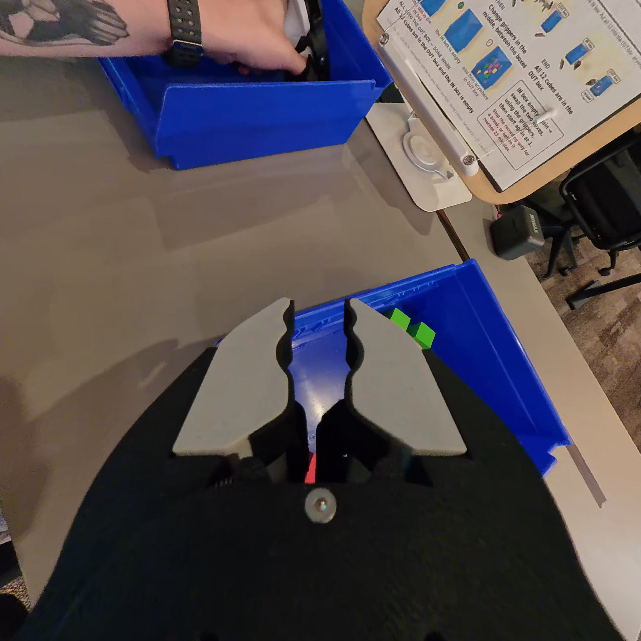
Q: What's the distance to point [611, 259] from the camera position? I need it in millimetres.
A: Its depth is about 2187 mm.
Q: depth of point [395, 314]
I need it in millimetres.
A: About 327 mm from the camera.
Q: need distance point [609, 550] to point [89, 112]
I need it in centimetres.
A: About 86.7 cm, straight-line.
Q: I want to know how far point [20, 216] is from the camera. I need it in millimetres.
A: It's about 236 mm away.
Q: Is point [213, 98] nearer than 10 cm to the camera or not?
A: no
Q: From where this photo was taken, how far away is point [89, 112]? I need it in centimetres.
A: Estimated at 28.7 cm.
